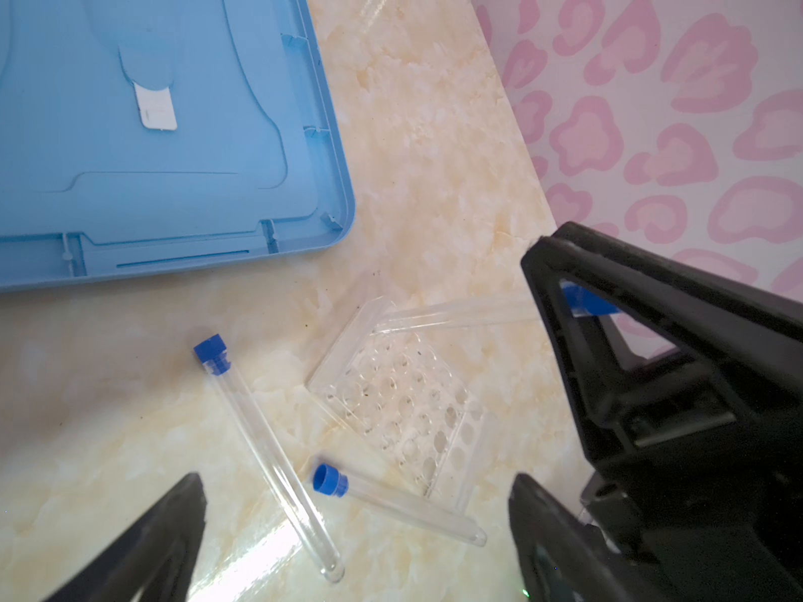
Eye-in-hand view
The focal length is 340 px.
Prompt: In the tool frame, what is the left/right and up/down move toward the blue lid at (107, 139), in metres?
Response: left 0.137 / up 0.078

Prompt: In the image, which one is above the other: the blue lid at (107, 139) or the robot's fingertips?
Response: the blue lid at (107, 139)

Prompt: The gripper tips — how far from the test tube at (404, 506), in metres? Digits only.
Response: 0.184

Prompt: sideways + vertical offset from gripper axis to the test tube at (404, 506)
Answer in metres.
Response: right 0.039 / down 0.152

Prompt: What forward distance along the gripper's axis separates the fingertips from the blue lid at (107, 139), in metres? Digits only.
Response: 0.149

